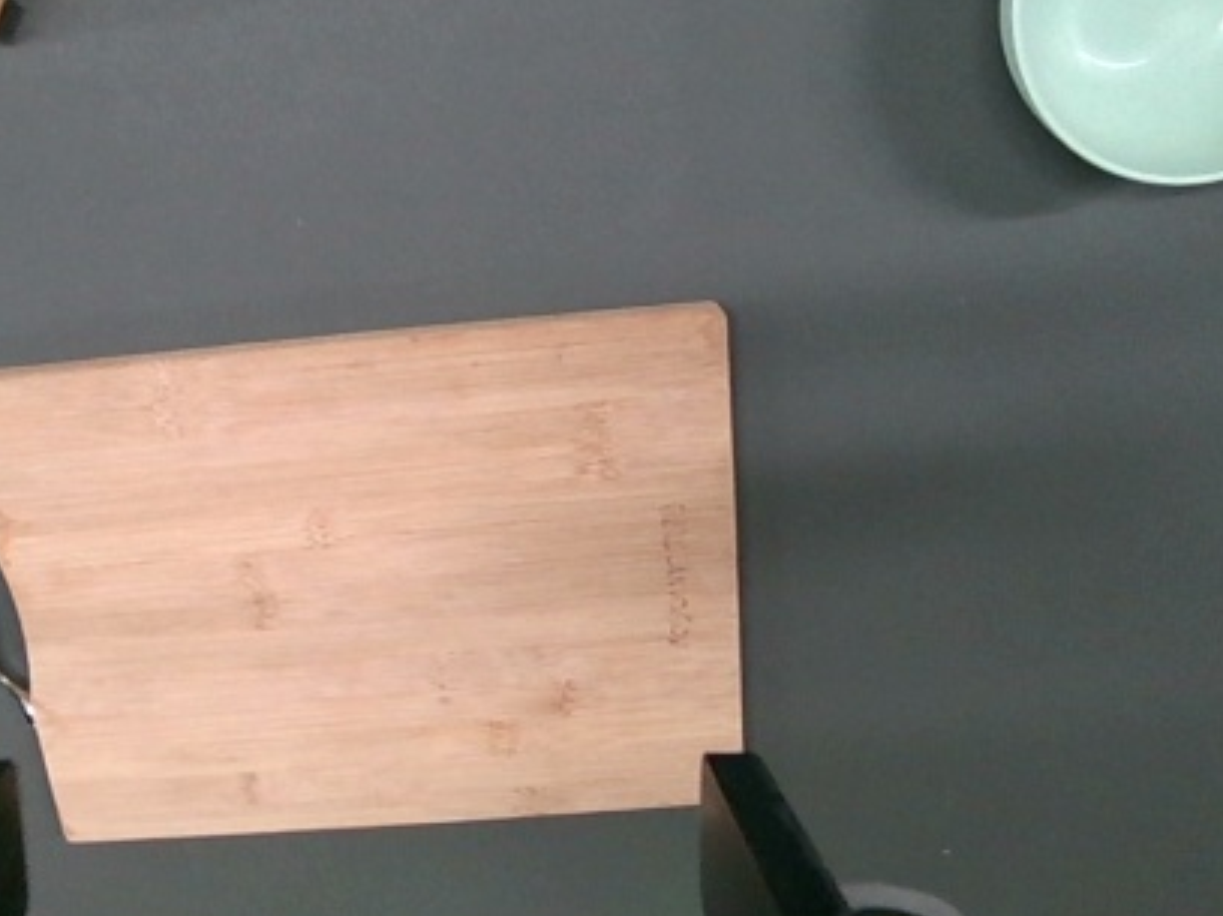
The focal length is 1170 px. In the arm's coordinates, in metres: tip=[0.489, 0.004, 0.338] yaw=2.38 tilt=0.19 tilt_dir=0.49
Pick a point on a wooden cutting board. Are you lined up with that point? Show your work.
Wooden cutting board: pixel (374, 572)
Where the gripper would land: (462, 327)
Offset right in the image ≈ -0.041 m
Offset up in the image ≈ -0.111 m
Image right, in the arm's axes = (cos(yaw), sin(yaw)) = (cos(2.38), sin(2.38)) = (-0.724, 0.690)
Image up, in the arm's axes = (-sin(yaw), cos(yaw)) = (-0.690, -0.724)
Move = offset right × image right + offset up × image up = -0.041 × (-0.724, 0.690) + (-0.111) × (-0.690, -0.724) = (0.106, 0.052) m
New position = tip + move = (0.489, 0.004) + (0.106, 0.052) = (0.595, 0.056) m
Distance to move = √(0.106² + 0.052²) = 0.118 m
Lined up (within 0.02 m)? 0.118 ≥ 0.02, so no
